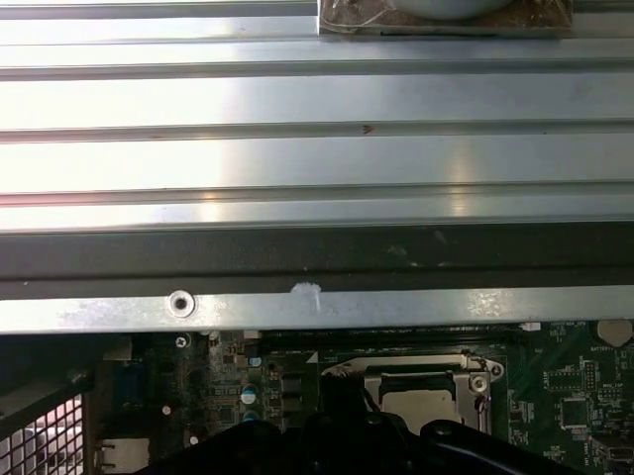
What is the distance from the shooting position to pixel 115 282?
2.81 inches

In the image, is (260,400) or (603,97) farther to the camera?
(603,97)

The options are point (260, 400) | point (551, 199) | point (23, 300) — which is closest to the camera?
point (23, 300)

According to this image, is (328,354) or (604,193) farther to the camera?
(604,193)

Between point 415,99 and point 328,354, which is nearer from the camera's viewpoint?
point 328,354

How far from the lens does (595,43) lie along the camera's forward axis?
25.2cm

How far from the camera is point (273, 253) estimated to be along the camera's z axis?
2.80 inches

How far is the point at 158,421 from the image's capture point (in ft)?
0.67

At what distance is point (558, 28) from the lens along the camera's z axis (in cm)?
24.4

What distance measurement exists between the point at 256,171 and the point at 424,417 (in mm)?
173

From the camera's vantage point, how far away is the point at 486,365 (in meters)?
0.22

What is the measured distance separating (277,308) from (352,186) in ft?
0.61

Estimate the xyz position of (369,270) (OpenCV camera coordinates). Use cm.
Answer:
(1.0, 0.5, 7.2)

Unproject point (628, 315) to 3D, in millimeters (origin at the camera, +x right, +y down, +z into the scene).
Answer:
(59, 14, 73)

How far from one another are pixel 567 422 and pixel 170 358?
22.7 cm

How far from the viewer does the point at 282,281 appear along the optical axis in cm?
7.2

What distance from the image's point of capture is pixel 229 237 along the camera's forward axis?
71 millimetres

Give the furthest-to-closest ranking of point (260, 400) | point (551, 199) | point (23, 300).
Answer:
point (551, 199), point (260, 400), point (23, 300)

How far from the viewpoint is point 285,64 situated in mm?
249

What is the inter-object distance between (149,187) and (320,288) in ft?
0.68

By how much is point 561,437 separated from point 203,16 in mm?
333

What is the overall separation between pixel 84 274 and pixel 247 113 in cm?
19.8

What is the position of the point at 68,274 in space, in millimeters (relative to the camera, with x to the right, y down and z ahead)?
(-44, 6, 71)
